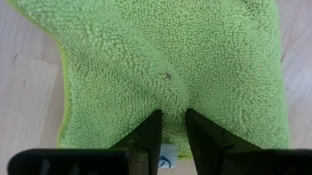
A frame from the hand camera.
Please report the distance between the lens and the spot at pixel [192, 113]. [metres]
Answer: It's 0.094 metres away.
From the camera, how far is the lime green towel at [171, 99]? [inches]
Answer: The lime green towel at [171, 99] sits about 4.0 inches away.
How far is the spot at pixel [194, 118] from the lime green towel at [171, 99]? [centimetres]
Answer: Straight line: 2.2 centimetres.
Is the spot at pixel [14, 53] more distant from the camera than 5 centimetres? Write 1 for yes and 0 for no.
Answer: 1
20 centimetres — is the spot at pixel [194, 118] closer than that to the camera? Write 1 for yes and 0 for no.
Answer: 1
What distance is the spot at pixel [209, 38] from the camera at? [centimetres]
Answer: I'd estimate 10.2 centimetres.
